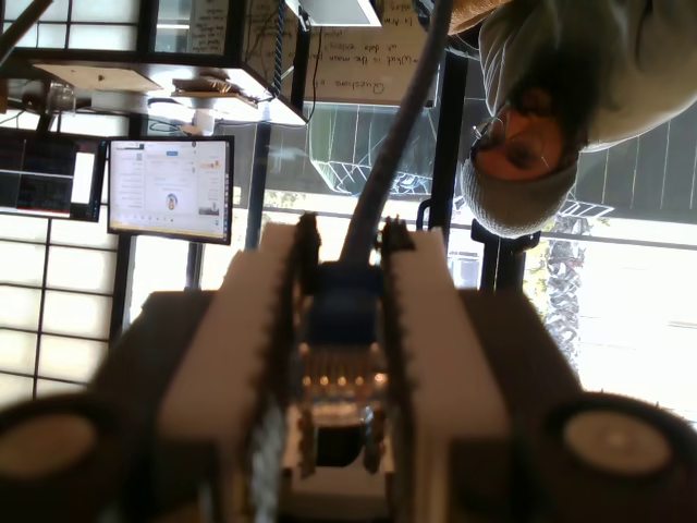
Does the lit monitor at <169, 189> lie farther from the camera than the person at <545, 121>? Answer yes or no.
Yes
